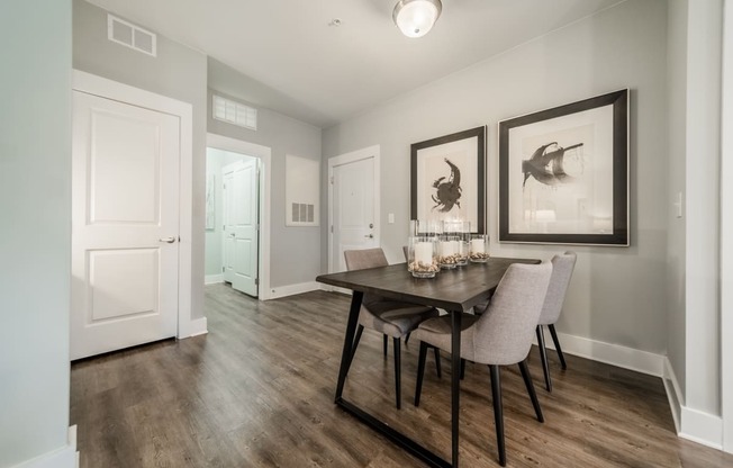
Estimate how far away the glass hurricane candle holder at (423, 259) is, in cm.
153.6
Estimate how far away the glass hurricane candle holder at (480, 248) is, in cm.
225.6
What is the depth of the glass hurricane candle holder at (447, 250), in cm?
188.4
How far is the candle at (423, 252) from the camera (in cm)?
153.4
